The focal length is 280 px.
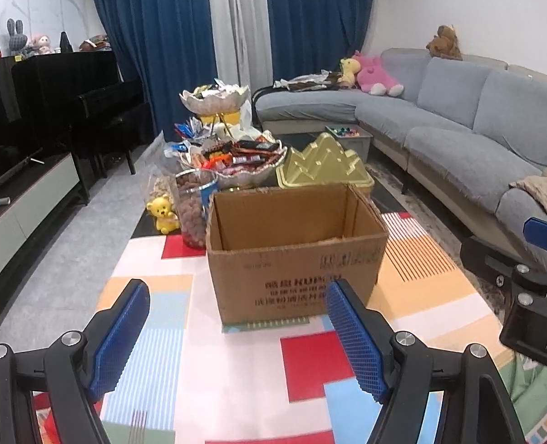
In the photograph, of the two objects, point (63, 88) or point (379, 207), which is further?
point (63, 88)

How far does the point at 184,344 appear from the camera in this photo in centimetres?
37.2

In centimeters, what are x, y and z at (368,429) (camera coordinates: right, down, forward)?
(12.5, 25.2, 25.7)

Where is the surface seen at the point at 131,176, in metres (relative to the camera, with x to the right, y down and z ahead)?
(-1.102, -0.352, 1.963)

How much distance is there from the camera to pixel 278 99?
1988mm

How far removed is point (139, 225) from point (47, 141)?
1.463 meters

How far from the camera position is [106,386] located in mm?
66

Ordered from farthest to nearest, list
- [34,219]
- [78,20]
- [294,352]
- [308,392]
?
1. [78,20]
2. [34,219]
3. [294,352]
4. [308,392]

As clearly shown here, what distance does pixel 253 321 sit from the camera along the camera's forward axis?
40.4 centimetres

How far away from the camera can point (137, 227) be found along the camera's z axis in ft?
2.087

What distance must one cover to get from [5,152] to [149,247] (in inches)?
56.38

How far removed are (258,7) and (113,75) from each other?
1634 mm

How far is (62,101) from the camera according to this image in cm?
125.1

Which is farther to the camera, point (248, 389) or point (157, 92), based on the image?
point (157, 92)

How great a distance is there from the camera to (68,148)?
141.7 cm

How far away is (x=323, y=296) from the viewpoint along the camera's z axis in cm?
38.8

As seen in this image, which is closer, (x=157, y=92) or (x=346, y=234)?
(x=346, y=234)

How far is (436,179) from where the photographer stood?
1171 mm

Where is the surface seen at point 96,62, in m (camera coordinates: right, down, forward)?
(-1.551, -1.439, 1.822)

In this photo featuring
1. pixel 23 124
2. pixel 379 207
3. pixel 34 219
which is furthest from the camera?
pixel 23 124

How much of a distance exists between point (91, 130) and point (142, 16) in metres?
1.347

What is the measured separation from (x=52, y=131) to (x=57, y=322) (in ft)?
4.195

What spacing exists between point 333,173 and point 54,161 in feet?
5.392
